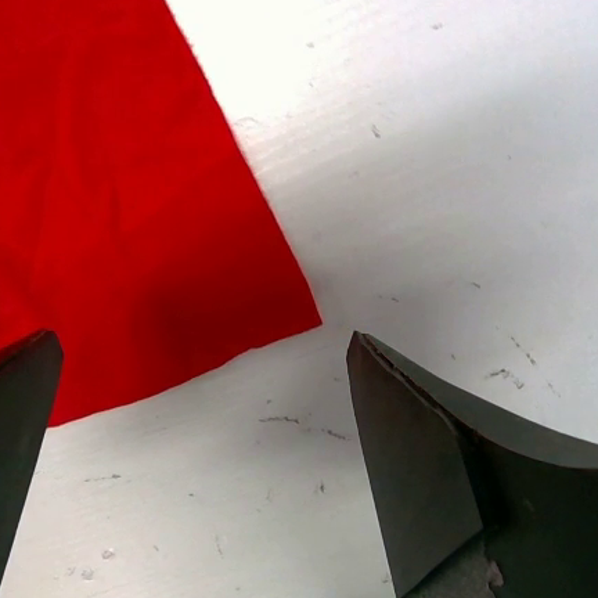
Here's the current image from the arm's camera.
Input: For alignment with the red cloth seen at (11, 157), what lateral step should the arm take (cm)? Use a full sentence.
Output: The sideways correction needed to align the end effector with the red cloth seen at (11, 157) is 6.9 cm left.
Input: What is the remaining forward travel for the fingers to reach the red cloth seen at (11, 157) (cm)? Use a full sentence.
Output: The along-axis distance from the fingertips to the red cloth seen at (11, 157) works out to 7.2 cm.
